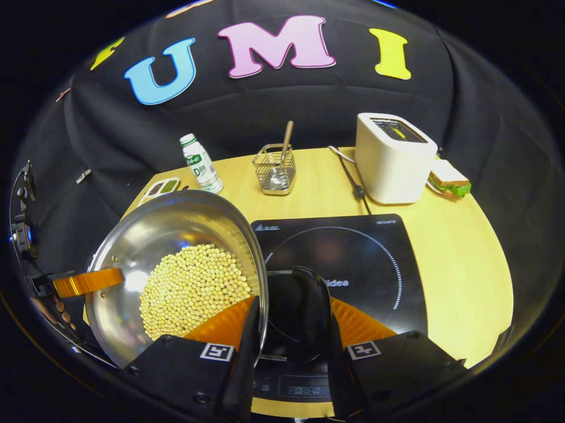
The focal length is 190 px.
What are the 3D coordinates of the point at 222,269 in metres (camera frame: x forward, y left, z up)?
(0.207, 0.072, -0.078)

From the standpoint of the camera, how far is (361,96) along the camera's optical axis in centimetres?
53.5

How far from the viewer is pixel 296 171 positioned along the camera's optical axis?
53.5 cm

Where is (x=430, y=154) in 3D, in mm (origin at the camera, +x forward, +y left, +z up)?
(250, -268, 121)

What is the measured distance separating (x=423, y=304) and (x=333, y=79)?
751mm

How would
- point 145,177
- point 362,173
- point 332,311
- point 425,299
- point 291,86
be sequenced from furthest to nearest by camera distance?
1. point 145,177
2. point 291,86
3. point 362,173
4. point 425,299
5. point 332,311

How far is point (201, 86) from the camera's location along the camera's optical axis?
0.50 m

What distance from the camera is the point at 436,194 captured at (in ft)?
1.17

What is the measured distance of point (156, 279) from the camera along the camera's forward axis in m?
0.22

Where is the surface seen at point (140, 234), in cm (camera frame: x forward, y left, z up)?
(22.5, 21.6, -3.8)

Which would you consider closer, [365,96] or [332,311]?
[332,311]

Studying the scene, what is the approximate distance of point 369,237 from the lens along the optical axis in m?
0.28

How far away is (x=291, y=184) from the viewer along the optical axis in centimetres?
46.5

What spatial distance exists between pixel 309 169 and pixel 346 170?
11.0 centimetres

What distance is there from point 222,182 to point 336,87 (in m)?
0.55

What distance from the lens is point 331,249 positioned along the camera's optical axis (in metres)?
0.27

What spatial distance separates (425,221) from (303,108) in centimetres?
58.4

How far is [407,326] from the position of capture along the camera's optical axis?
157 mm

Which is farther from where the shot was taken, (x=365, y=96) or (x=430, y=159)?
(x=365, y=96)

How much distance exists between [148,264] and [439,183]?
618 millimetres

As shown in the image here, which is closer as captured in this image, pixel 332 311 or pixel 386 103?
pixel 332 311

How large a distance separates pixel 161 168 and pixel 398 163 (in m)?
0.92

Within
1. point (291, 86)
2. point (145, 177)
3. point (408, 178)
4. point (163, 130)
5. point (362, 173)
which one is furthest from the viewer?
point (145, 177)
